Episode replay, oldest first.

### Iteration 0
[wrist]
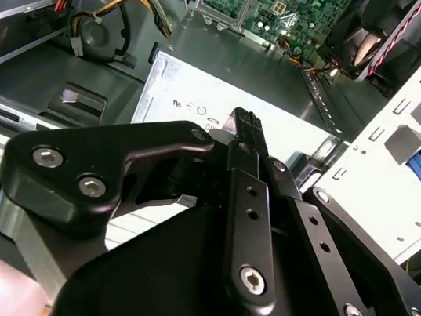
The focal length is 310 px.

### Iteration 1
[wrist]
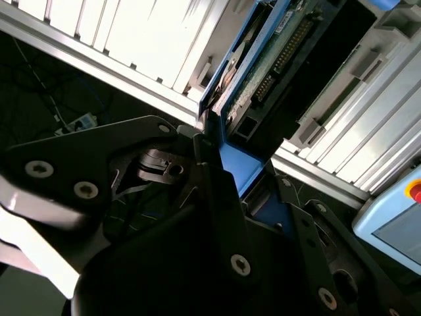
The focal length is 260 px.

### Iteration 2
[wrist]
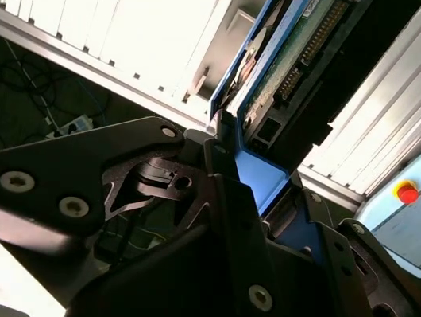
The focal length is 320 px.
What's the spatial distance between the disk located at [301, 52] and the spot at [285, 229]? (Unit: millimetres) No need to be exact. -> 67 mm
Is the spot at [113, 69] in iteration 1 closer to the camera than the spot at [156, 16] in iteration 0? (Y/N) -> N
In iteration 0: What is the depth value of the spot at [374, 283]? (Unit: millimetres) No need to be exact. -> 90 mm
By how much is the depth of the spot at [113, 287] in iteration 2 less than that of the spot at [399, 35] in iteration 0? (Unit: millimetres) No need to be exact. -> 108 mm
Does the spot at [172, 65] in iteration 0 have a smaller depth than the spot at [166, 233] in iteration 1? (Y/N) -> N
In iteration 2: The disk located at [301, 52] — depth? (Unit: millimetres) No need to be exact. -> 115 mm
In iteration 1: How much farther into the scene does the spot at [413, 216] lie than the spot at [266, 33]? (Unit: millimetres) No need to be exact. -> 298 mm
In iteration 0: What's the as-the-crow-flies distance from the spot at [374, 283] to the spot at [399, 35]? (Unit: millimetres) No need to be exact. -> 146 mm
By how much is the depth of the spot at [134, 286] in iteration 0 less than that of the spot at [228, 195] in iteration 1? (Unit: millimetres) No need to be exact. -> 26 mm
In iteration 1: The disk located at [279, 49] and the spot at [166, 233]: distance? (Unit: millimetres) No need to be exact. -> 88 mm
